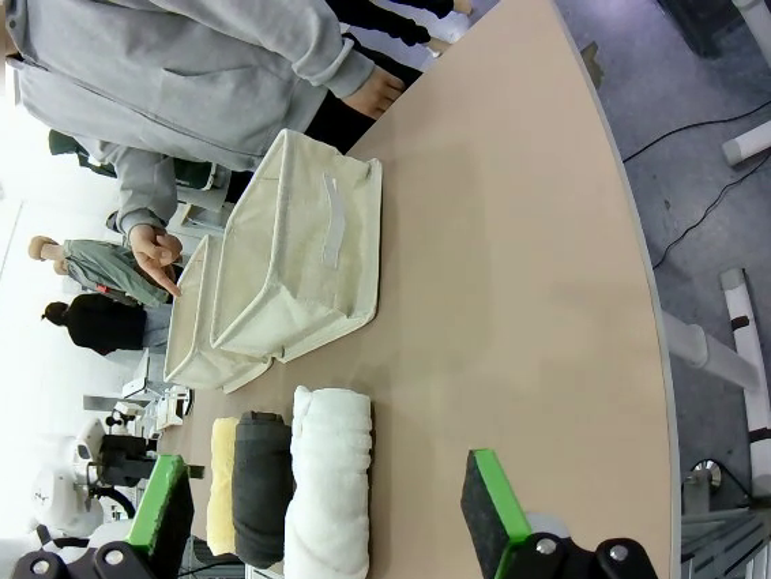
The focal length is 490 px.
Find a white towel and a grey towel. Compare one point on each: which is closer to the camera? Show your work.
White towel: at (327, 514), depth ≈ 45.2 cm
Grey towel: at (263, 470), depth ≈ 63.2 cm
Compare the depths: 45.2 < 63.2
Answer: white towel
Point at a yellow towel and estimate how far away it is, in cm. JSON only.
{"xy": [221, 531], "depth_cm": 73.9}
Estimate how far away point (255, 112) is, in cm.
71.1
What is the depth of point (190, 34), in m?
0.586
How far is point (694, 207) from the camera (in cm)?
97.9
